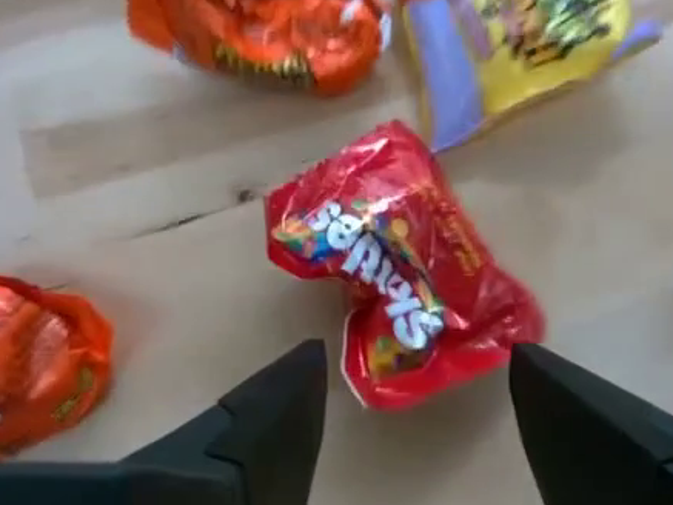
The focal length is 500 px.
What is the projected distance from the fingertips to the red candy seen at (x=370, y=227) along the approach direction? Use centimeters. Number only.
3.2
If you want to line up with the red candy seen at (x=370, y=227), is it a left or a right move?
left
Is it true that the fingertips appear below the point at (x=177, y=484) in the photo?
no
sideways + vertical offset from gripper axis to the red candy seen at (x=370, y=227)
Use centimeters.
left by 1.2; up by 2.3
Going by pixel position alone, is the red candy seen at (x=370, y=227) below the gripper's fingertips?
no
